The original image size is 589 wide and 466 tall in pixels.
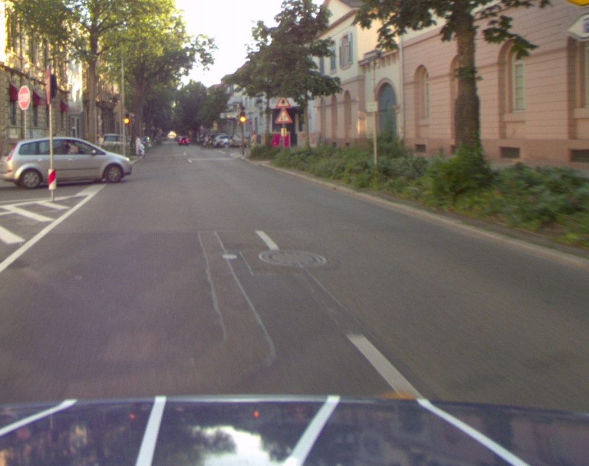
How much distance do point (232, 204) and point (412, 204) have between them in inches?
151

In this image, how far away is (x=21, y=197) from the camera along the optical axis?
12928mm

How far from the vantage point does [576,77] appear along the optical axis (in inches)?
654

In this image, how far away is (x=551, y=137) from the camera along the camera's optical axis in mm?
17606

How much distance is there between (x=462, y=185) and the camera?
10.6 metres

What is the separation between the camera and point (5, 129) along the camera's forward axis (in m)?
22.4

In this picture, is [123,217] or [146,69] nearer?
[123,217]

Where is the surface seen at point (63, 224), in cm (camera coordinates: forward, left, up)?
(891, 432, 8)

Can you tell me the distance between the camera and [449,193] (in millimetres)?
10625

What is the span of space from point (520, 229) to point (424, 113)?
57.9 feet

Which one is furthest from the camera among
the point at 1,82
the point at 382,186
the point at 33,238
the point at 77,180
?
the point at 1,82

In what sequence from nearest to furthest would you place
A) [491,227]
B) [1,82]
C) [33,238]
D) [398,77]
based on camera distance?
[33,238] → [491,227] → [1,82] → [398,77]

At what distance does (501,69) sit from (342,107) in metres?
16.2

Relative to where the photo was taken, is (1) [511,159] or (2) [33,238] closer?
(2) [33,238]

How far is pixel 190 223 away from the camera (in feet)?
30.7

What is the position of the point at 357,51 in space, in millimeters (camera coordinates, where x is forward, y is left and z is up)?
(31515, -3525, 10908)

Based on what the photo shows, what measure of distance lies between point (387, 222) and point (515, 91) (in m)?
11.7

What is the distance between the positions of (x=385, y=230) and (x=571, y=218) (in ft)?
8.51

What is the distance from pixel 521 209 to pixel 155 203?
770 centimetres

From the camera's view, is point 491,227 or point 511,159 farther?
point 511,159

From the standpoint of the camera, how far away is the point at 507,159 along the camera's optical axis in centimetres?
1970

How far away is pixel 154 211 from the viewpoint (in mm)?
10125

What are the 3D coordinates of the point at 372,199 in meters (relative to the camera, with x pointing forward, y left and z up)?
(13.29, -1.67, 0.87)
